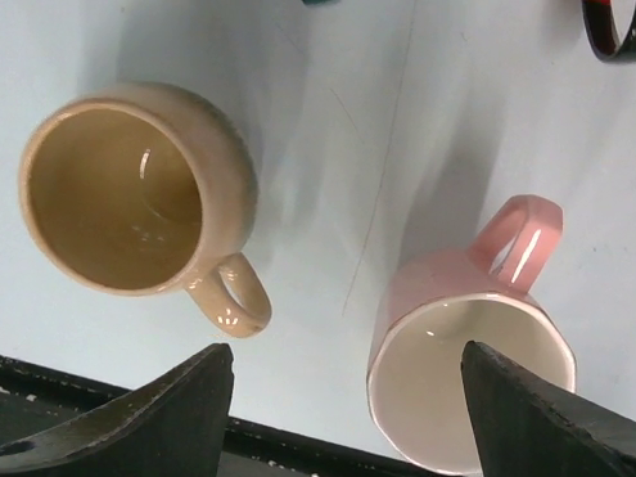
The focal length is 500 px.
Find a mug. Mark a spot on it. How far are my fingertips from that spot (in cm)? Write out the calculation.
Where the fingertips would meet: pixel (346, 353), depth: about 14.9 cm
Mug: pixel (136, 176), depth: about 28.2 cm
Forward = object depth - fingertip depth = 28.2 - 14.9 = 13.3 cm
Right of the fingertips: about -11.9 cm
Down from the fingertips: about -8.4 cm
Distance = sqrt(forward^2 + right^2 + down^2) = sqrt(13.3^2 + (-11.9)^2 + (-8.4)^2) = 19.7 cm
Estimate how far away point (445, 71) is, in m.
0.264
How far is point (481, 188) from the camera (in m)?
0.282
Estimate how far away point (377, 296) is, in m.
0.309
